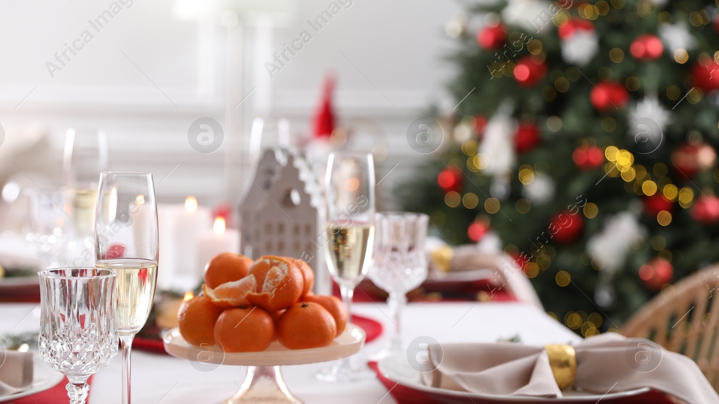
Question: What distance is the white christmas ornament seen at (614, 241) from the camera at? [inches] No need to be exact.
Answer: I'd say 110 inches.

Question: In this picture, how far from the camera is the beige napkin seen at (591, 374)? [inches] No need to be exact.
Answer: It's roughly 47 inches from the lens.

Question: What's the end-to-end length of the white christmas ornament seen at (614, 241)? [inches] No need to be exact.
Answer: About 5 inches, I think.

